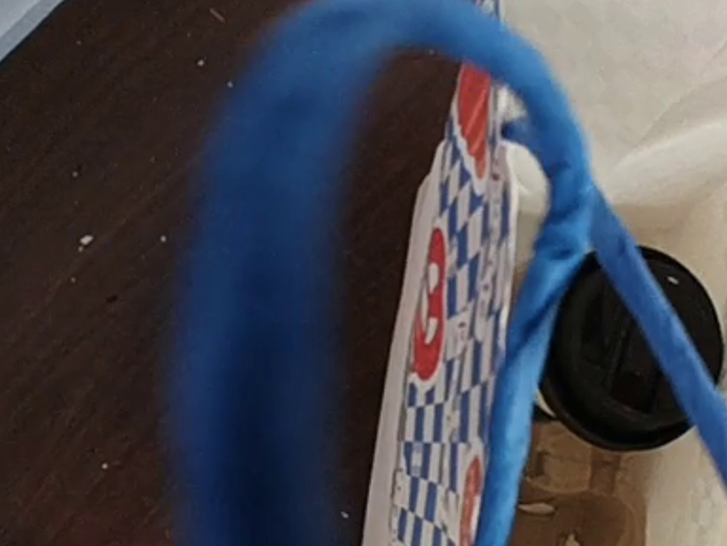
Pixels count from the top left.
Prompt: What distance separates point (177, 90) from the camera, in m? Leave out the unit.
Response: 0.410

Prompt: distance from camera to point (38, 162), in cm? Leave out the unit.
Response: 40.6

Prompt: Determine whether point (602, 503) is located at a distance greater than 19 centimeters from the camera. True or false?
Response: True

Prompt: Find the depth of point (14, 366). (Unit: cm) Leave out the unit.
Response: 37.8

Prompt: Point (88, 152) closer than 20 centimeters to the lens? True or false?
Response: False

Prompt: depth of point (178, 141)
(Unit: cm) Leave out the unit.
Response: 40.2

